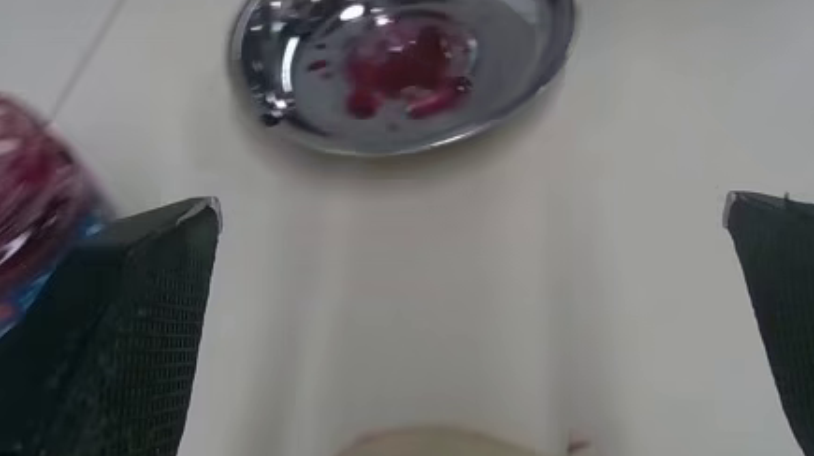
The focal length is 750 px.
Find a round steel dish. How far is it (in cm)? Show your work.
Position in the image: (363, 66)
Opposite edges: (231, 56), (574, 21)
Apparent size = sqrt((574 - 231)^2 + (56 - 21)^2) = 345 px
Real size ≈ 13.2 cm
Depth = focal length * real size / apparent size = 750 * 13.2 / 345 = 28.7 cm
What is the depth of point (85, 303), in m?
0.068
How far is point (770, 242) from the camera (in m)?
0.091
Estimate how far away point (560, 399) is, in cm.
20.8
